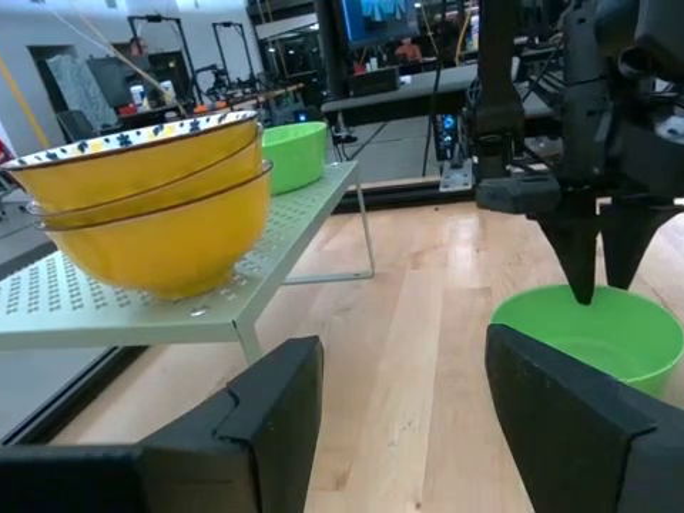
Operator: Is the claim 'the patterned bowl @ (79,175) is not on the right side of the photo' correct? Format: JSON
Robot: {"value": "yes"}
Operator: If you covered the half of the photo that doesn't show the patterned bowl @ (79,175), which half would stay visible, right or left? Format: JSON
Robot: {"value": "left"}
